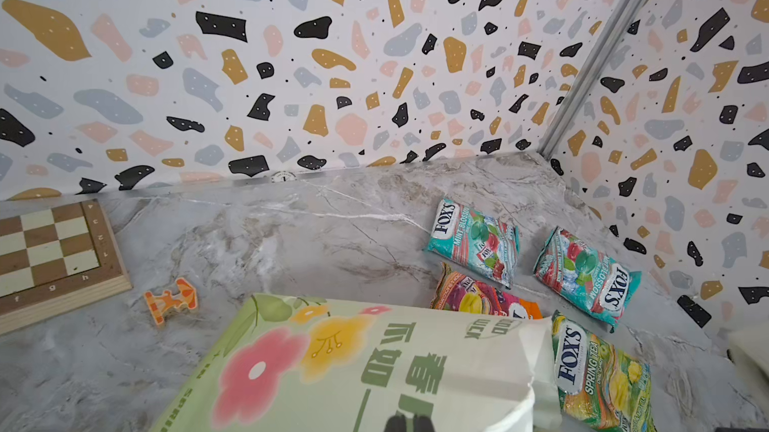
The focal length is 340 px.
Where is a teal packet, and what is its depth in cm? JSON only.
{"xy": [472, 238], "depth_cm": 52.1}
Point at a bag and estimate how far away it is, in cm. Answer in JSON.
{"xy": [580, 272], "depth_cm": 53.0}
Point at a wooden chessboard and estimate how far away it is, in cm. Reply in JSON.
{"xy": [21, 268], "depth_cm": 34.6}
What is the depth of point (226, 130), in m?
0.497
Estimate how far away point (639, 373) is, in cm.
45.8
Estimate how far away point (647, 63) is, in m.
0.636
